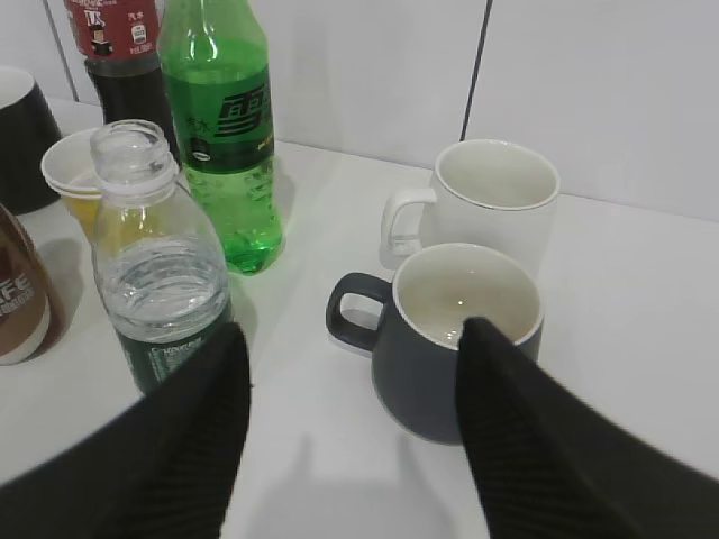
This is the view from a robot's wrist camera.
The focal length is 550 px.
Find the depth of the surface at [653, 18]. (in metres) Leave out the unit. 0.378
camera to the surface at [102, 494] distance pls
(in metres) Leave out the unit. 0.063
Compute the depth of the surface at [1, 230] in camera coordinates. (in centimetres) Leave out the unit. 29.2
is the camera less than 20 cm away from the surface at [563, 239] Nope
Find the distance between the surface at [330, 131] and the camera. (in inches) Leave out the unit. 20.5
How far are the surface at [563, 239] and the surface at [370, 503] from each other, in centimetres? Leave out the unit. 26.0
